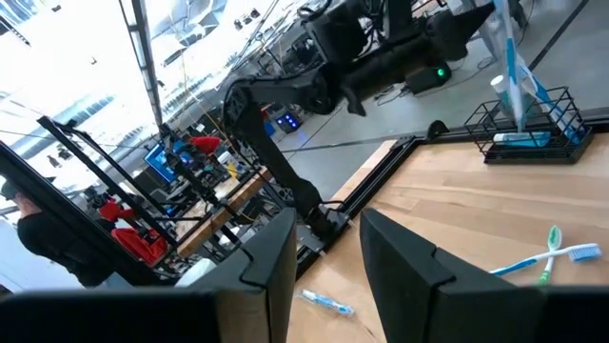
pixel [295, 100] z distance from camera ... 0.5 metres
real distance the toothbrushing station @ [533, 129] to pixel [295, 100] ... 0.4 metres
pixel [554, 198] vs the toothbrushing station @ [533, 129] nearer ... pixel [554, 198]
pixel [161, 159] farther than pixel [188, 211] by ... 1.1 metres
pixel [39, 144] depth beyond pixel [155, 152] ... 0.6 metres
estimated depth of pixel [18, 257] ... 4.4 metres
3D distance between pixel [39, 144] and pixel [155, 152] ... 2.0 metres
